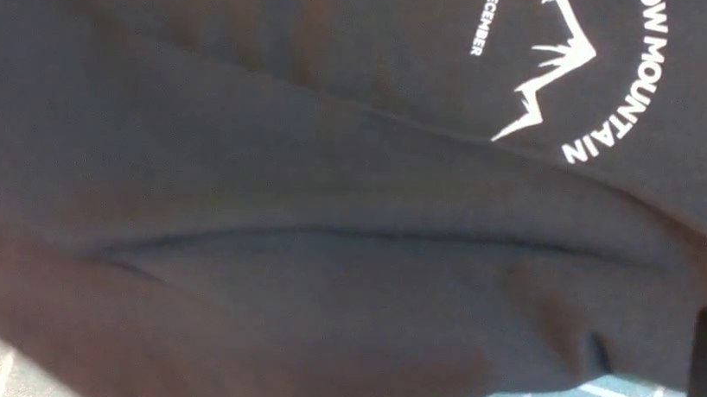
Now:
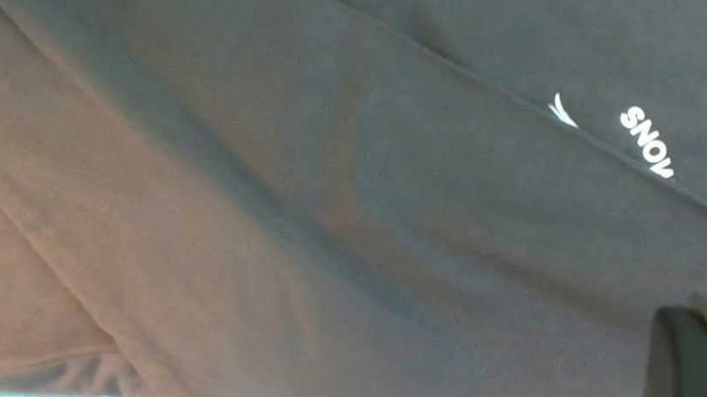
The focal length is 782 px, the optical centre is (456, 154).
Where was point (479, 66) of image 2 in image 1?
out of view
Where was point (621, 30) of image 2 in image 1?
out of view
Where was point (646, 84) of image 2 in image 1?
out of view
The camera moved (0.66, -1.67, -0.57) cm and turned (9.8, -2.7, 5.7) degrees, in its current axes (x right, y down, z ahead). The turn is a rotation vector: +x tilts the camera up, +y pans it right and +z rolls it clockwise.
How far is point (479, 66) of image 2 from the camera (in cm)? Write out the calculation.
In image 1: out of view, so can't triangulate
Depth by eye ≈ 32.3 cm
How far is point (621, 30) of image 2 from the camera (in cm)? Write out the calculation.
In image 1: out of view, so can't triangulate
Depth by eye ≈ 32.4 cm
